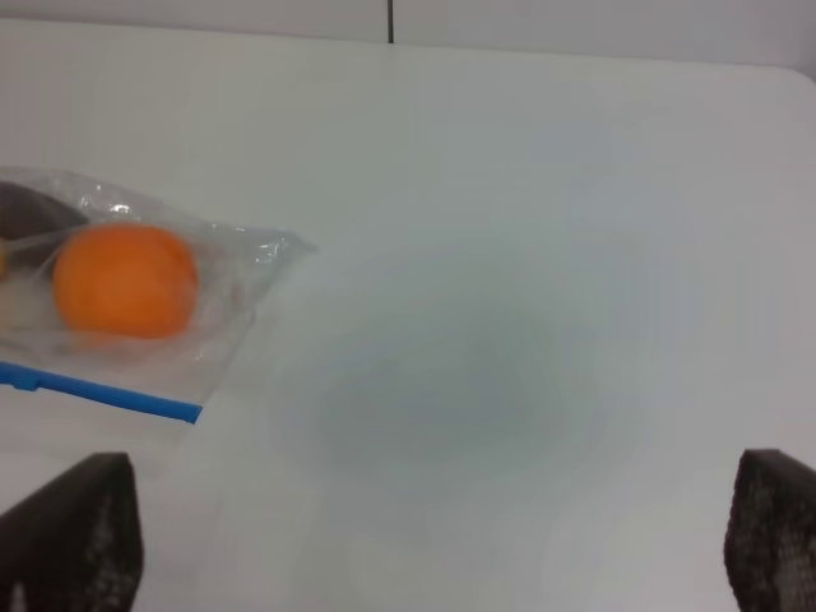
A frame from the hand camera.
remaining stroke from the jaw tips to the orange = 0.314 m
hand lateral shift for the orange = Left: 0.152 m
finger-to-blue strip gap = 0.281 m
